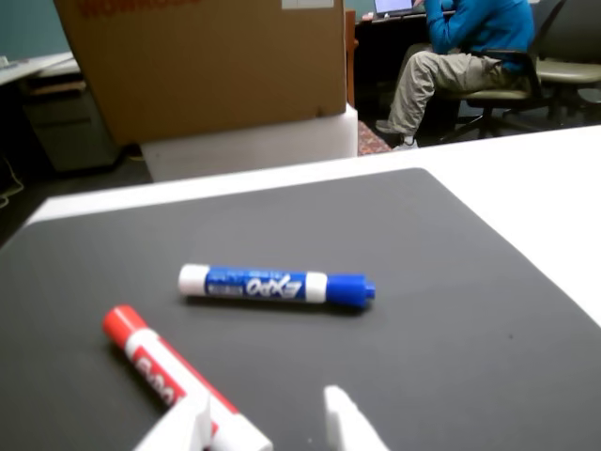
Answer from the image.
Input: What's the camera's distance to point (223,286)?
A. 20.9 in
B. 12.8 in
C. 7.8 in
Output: C.
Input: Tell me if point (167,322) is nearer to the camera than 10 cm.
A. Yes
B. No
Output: B.
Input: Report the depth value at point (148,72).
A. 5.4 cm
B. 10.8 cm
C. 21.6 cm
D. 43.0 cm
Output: D.
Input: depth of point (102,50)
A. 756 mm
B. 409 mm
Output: B.
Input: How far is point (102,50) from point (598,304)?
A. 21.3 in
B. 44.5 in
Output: A.
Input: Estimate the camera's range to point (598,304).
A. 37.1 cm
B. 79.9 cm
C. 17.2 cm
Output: C.
